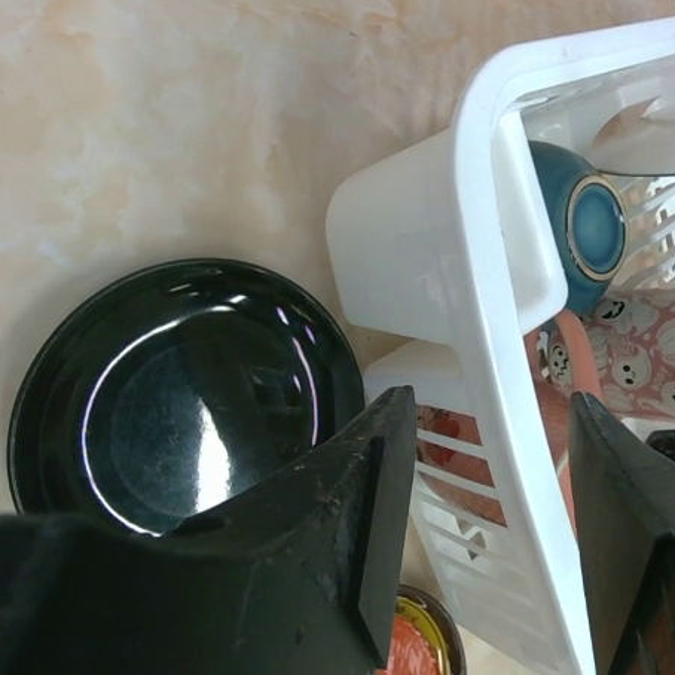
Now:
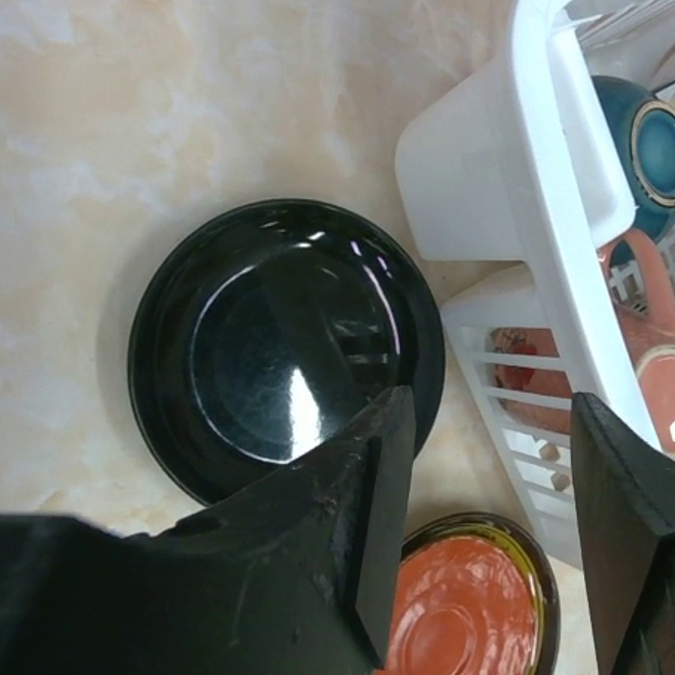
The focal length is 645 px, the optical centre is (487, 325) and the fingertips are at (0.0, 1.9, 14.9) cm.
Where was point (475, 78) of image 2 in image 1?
[416, 149]
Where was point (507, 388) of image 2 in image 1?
[427, 463]
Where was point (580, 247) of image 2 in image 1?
[507, 335]
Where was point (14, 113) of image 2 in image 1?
out of view
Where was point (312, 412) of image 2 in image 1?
[221, 479]
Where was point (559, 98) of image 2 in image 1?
[499, 186]
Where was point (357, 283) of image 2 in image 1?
[278, 343]
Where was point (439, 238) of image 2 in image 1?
[366, 305]
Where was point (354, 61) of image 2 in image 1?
[290, 111]
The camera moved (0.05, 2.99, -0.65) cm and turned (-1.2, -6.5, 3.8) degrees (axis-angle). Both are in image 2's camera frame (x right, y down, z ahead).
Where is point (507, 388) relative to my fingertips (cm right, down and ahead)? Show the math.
Same point in image 1: (427, 463)
Lens distortion: small
Corrected for the turn = (427, 463) rotated by (1.2, 6.5, -3.8) degrees = (509, 450)
Shift in y = 450 - 388 = 62 px
Pixels from centre = 450 - 325 = 125 px
Depth = (focal length × move down - pixels from centre × move ahead) / shift = (645 × 2.99 - 125 × (-0.65)) / 62 = (1928.55 - (-81.25)) / 62 = 2009.8 / 62 = 32.4 cm
Right of the camera = (x - centre x) × depth / focal length = (507 - 487) × 32.4 / 645 = 1.0 cm
Down from the camera = (y - centre y) × depth / focal length = (388 - 325) × 32.4 / 645 = 3.2 cm
From the fingertips = (right, down, depth) - fingertips = (1.0, 3.2, 32.4) - (0.0, 1.9, 14.9) = (1.0, 1.3, 17.5) cm
Between the fingers? no
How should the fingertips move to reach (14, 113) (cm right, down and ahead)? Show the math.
Same point in image 1: out of view, so can't triangulate
Depth ≈ 24.6 cm
Right of the camera ≈ -18.4 cm
Down from the camera ≈ -8.2 cm
From the fingertips = (right, down, depth) - fingertips = (-18.4, -8.2, 24.6) - (0.0, 1.9, 14.9) = (-18.4, -10.1, 9.7) cm
Between the fingers? no
